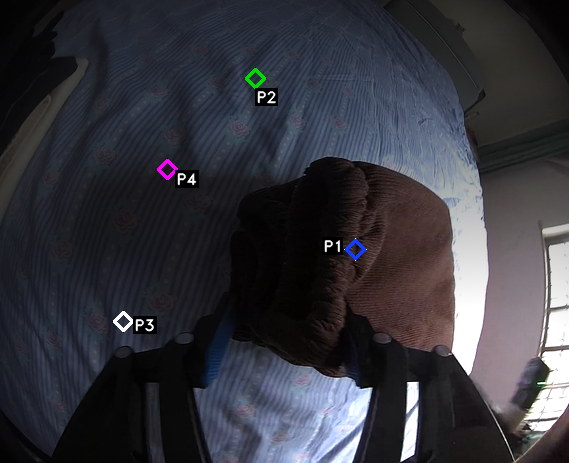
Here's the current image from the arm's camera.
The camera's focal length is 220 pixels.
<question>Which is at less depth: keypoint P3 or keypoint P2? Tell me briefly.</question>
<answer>Keypoint P3 is nearer.</answer>
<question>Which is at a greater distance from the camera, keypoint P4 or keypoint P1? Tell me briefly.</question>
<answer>Keypoint P4 sits farther back.</answer>
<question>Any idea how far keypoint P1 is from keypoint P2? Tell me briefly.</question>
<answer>roughly 230 mm</answer>
